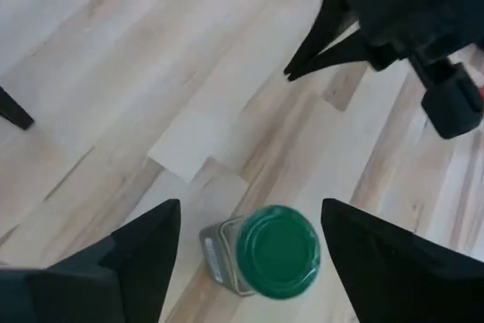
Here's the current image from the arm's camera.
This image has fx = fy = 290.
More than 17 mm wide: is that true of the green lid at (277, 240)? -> Yep.
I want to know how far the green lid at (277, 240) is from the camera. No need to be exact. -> 137 mm.
